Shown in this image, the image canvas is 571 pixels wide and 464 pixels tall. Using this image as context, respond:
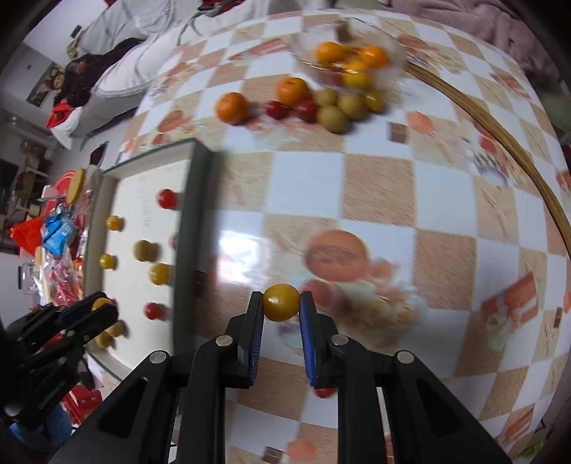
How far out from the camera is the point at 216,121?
0.762 ft

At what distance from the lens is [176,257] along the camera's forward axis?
0.176 meters

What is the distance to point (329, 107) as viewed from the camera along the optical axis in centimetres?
16.9

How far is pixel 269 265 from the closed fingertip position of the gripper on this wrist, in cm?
6.0

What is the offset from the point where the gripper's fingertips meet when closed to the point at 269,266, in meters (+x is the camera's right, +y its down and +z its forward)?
(-0.010, -0.017, 0.056)

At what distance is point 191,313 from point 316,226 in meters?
0.143

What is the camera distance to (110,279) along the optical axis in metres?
0.245

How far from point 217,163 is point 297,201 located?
101 mm

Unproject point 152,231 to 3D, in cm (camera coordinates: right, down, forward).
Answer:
(-15.0, -1.4, 22.7)

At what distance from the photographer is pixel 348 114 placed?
0.561ft

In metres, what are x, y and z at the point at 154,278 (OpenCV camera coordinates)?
(-0.127, 0.035, 0.195)

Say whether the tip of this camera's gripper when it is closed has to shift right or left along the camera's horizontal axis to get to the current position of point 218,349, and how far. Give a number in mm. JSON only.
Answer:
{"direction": "left", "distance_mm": 23}

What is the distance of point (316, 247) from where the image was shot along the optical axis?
0.579ft

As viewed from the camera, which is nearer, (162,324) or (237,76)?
(162,324)

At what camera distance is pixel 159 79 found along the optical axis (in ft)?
1.026

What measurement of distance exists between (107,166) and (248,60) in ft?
5.553

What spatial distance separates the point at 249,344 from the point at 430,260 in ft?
0.504

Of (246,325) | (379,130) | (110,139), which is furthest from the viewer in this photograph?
(110,139)

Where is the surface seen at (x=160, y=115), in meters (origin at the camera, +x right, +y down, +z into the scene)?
(-0.195, -0.210, 0.275)

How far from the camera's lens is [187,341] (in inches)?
7.30

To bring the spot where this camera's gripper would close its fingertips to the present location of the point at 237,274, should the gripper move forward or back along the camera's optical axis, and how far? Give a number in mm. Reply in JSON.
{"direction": "forward", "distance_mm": 64}

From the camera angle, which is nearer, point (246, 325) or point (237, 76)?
point (246, 325)

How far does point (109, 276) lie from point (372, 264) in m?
0.334

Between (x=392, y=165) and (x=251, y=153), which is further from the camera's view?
(x=251, y=153)

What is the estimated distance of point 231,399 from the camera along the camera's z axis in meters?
0.176

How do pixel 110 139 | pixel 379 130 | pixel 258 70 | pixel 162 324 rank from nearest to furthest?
pixel 379 130 → pixel 162 324 → pixel 258 70 → pixel 110 139

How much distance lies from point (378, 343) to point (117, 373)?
1.036 ft
